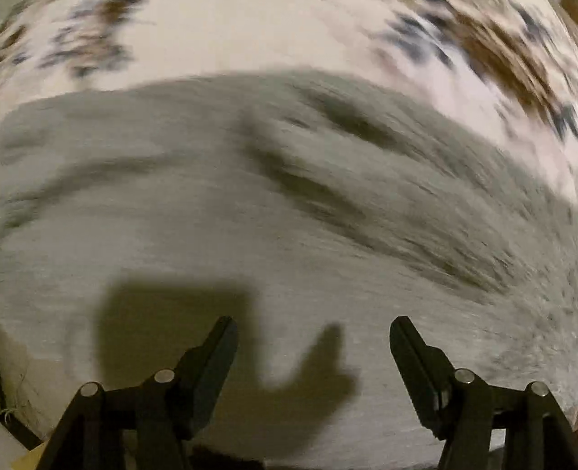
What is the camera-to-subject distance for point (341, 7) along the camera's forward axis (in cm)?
22.9

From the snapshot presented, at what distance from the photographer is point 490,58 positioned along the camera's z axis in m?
0.235

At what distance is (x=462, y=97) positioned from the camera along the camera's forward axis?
0.219 m

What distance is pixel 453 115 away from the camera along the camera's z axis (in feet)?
0.702

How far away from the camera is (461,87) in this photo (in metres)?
0.221
